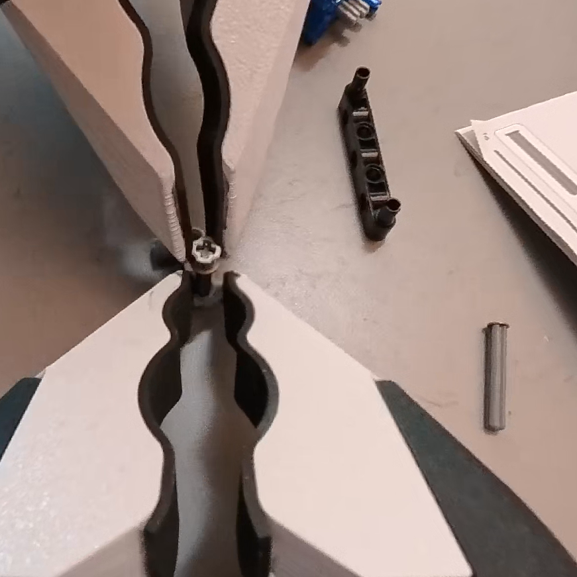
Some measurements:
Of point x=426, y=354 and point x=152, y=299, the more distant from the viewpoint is point x=426, y=354.
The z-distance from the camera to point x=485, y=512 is 7.4 cm.
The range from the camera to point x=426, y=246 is 18.0 cm.
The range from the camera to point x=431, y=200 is 18.7 cm.
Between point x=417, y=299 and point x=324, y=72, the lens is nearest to point x=417, y=299.
